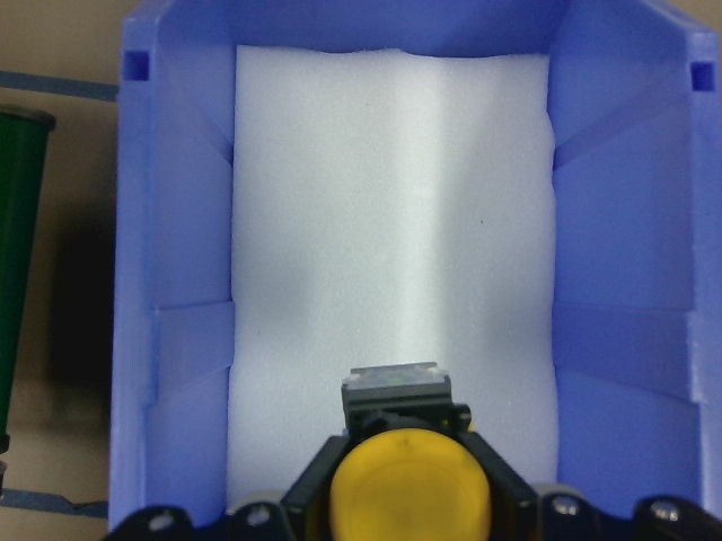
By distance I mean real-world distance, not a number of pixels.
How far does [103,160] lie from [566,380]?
0.935 ft

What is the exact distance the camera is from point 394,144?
287 millimetres

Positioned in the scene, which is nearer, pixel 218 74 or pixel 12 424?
pixel 218 74

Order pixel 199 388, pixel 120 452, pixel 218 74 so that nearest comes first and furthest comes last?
pixel 120 452, pixel 199 388, pixel 218 74

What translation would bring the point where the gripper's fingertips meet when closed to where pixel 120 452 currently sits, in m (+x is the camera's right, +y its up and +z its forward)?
(-0.090, -0.001, 0.009)

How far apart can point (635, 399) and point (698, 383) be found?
0.04 metres

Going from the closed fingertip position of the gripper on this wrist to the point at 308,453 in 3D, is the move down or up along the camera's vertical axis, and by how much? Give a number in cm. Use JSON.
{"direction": "down", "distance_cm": 3.9}

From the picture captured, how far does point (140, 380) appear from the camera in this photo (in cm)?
17.1

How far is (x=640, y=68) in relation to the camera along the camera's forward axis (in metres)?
0.21

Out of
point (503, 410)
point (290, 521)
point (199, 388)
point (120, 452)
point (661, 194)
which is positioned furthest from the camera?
point (503, 410)

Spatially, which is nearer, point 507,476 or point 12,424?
point 507,476

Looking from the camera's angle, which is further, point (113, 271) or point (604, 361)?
point (113, 271)

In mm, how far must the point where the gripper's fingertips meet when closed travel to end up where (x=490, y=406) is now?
136

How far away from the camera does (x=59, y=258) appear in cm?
30.0

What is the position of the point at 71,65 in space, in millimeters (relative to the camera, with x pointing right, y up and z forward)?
(-171, 120, 306)

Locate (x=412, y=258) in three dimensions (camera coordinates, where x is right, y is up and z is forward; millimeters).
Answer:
(27, 6, 285)

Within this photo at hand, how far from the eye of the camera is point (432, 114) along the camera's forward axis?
288 millimetres

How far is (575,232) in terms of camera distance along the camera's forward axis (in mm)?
265

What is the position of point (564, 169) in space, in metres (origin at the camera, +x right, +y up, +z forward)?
(0.106, 0.053, 0.276)

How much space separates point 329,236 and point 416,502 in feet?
0.58

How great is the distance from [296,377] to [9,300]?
0.14 m

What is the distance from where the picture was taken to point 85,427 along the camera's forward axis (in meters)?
0.30

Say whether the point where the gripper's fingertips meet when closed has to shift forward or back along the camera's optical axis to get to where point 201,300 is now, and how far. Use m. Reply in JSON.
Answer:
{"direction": "forward", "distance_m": 0.068}

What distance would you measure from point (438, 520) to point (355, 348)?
160 mm

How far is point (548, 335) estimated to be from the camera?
0.29 m

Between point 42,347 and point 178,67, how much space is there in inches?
7.56

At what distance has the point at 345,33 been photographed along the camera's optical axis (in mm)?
279
